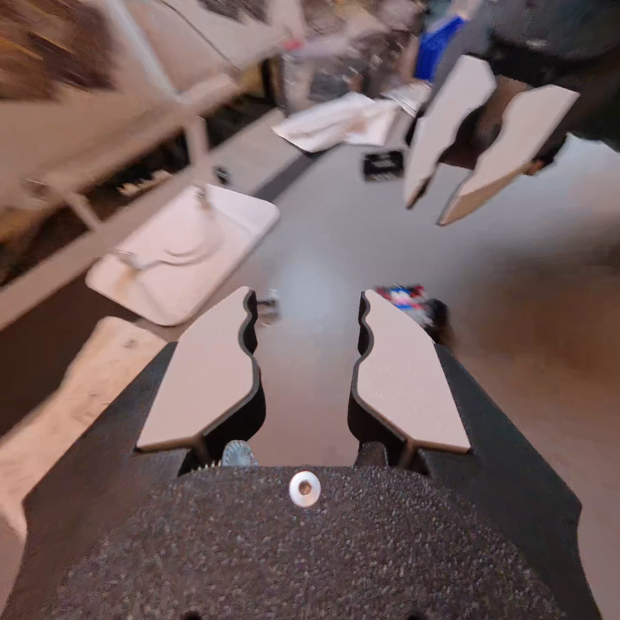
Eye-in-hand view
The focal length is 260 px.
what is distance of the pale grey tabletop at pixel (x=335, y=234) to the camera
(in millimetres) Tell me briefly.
Depth: 346 mm.
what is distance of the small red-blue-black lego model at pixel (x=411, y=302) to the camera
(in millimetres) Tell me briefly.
Depth: 261 mm.
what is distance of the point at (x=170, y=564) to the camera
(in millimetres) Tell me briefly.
Depth: 40 mm.
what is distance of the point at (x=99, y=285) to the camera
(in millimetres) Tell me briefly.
Depth: 326 mm.
